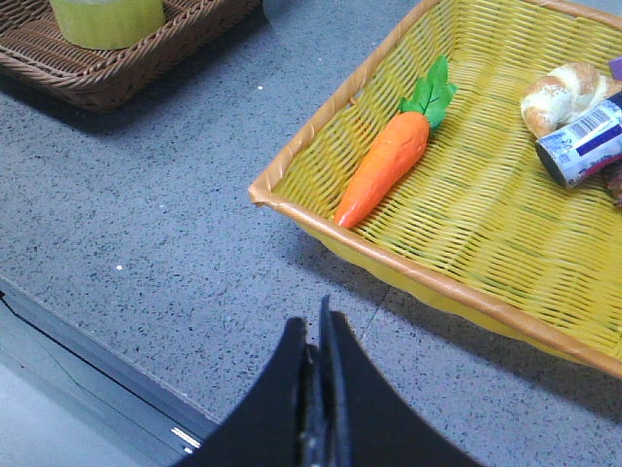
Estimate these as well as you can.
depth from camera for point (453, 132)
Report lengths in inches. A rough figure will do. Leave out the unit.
18
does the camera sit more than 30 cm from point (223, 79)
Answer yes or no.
Yes.
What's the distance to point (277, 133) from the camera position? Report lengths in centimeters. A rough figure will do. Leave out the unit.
45
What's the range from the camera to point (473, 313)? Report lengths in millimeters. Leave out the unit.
274
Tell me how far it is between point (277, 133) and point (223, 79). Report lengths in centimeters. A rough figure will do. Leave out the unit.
10
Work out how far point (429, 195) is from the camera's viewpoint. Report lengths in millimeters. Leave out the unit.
395
